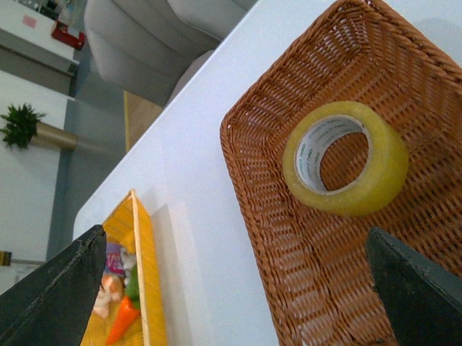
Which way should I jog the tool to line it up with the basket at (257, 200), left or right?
right
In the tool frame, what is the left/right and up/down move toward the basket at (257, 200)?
right: 0.050 m, down: 0.164 m
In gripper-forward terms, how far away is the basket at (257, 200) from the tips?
0.239 m
